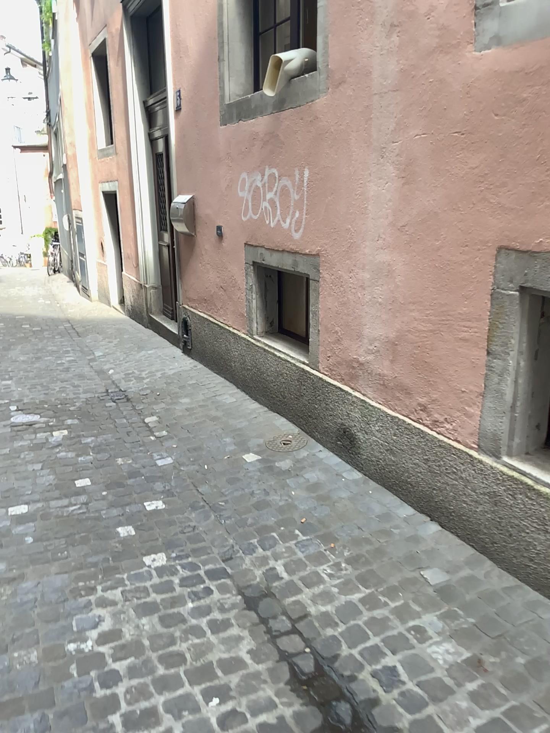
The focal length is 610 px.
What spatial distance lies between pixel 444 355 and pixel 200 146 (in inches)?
123

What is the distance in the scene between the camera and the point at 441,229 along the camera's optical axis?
7.95 feet

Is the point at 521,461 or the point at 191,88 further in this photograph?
the point at 191,88

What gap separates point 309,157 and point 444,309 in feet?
4.35

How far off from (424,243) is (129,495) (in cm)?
187

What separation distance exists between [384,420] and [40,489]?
1.79m

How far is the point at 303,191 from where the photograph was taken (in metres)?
3.42

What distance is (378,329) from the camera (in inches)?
114

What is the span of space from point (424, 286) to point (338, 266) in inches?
27.5

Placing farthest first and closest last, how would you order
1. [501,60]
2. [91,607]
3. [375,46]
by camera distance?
[375,46] > [91,607] > [501,60]

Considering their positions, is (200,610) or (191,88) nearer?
(200,610)

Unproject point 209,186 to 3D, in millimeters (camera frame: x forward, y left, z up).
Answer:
(4742, 504, 1343)

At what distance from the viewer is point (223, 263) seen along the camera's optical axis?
4602 millimetres

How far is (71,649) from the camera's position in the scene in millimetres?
1989

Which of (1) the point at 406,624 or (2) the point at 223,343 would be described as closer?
(1) the point at 406,624

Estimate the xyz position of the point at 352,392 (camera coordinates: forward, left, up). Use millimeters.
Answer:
(3193, -412, -178)

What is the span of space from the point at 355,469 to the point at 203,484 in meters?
0.80

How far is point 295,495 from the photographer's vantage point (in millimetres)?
2996

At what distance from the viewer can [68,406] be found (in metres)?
4.49

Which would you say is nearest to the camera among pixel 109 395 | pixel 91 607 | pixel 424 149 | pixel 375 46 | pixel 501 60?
pixel 501 60

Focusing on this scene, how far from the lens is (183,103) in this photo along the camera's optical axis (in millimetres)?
4918

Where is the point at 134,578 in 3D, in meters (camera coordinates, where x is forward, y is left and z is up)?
(2.38, 0.54, -0.86)

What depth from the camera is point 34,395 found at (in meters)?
4.75
